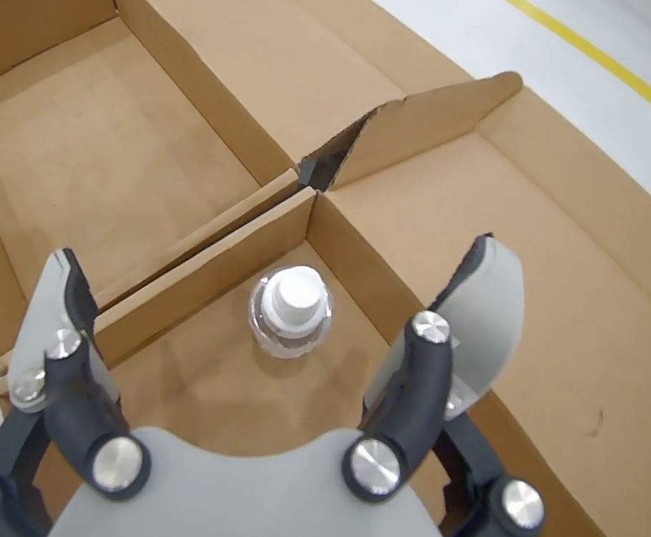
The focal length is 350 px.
- how far apart the spot at pixel (257, 506) and the spot at pixel (292, 146)
Use m. Round it. Answer in a sentence.
- The distance is about 0.20 m.
- Depth of the spot at pixel (209, 191) from the viewer in m? Round it. Answer in a sentence.
- That's 0.27 m.
- Report the depth value at the spot at pixel (292, 146). Use m. Round it. Tell me briefly.
- Roughly 0.22 m from the viewpoint.
- How far off is the spot at pixel (257, 506) from whoever took this picture in m? Round it. Tell me briefly.
- 0.06 m or so.
